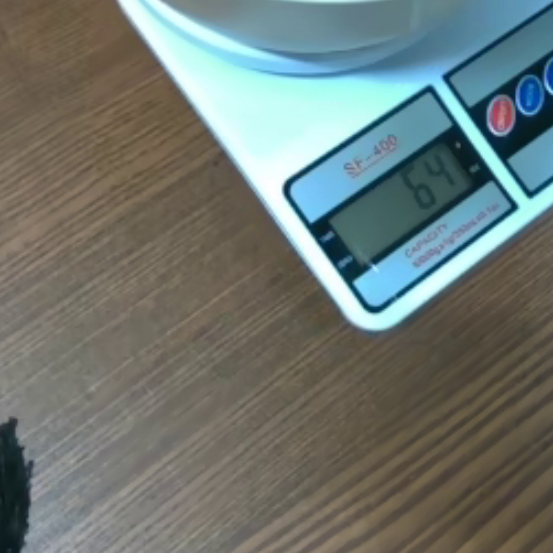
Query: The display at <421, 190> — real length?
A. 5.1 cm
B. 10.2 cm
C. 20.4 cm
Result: A. 5.1 cm
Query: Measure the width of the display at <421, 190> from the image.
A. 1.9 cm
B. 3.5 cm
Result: A. 1.9 cm
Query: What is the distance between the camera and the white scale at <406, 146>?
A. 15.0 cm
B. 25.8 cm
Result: B. 25.8 cm
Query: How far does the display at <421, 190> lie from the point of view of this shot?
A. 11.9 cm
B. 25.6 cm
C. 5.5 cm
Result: B. 25.6 cm
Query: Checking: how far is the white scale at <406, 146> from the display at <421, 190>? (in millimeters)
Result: 17 mm.
